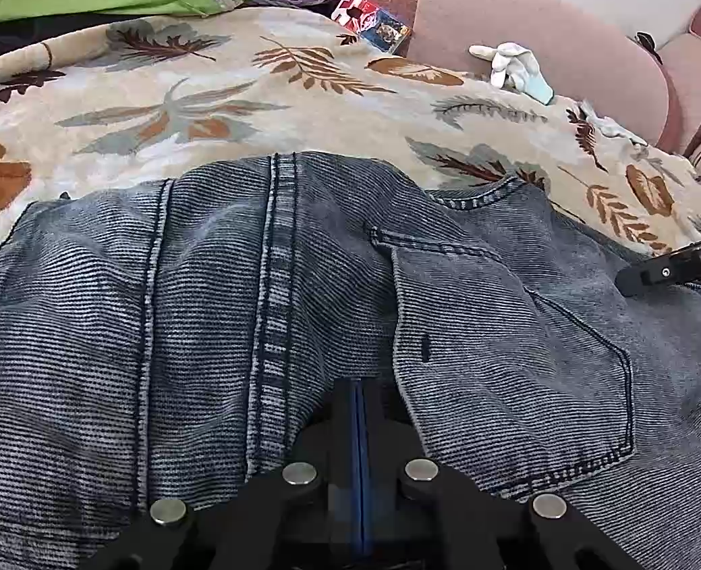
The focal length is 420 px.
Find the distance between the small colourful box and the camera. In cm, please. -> Depth: 54.4 centimetres.
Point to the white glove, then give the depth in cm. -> (511, 63), 58.2 centimetres
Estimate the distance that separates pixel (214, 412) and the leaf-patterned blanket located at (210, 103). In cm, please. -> The distance is about 27.2 centimetres.
